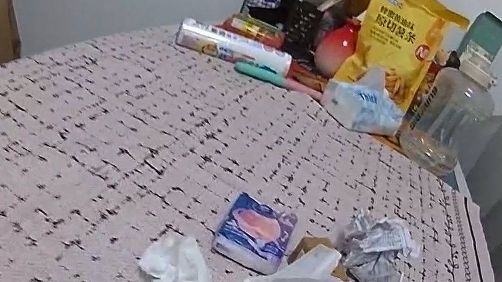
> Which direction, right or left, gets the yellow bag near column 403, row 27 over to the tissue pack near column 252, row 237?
left
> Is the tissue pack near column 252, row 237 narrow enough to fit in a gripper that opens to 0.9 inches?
No
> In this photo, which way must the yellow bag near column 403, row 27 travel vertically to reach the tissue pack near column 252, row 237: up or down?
down
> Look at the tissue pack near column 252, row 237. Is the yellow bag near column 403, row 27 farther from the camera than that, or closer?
farther
